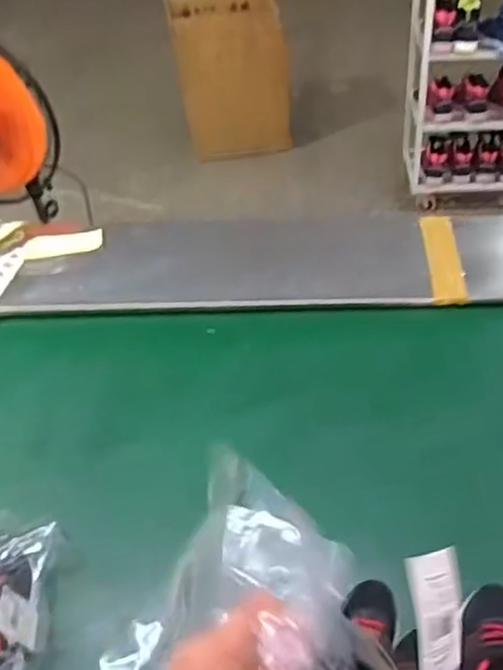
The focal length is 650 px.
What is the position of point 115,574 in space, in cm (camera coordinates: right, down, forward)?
(-17.5, 32.4, 89.4)

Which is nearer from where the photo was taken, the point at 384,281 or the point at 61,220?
the point at 384,281

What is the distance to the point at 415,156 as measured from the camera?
2217 millimetres

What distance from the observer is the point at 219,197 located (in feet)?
8.778

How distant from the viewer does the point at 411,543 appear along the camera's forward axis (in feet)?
3.933

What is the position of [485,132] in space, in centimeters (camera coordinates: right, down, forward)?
(79.8, -67.5, 214.7)

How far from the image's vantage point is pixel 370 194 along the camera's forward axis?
2.422 metres

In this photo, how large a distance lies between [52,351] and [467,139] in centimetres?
164.7

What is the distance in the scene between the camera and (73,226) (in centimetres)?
161.2

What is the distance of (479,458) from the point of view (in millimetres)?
1177

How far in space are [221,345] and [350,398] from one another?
10.50 inches

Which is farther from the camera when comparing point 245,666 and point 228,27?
point 228,27

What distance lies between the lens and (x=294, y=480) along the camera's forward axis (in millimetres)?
1194

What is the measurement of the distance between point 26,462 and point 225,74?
1860mm

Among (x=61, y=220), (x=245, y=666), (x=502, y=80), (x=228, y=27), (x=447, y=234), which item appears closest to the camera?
(x=245, y=666)

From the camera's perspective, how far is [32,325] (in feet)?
3.737

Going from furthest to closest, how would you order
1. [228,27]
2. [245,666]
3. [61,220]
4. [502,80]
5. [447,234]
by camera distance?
[228,27], [502,80], [61,220], [447,234], [245,666]

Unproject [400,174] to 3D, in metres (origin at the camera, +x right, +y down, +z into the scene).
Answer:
(0.551, -0.570, 2.333)

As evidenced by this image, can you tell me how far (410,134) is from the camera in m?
2.223

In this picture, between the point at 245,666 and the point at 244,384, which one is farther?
the point at 244,384

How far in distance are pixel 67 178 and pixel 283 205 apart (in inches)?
46.26

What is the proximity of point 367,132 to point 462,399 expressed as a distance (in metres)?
1.443

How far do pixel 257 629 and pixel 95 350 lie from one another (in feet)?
2.646
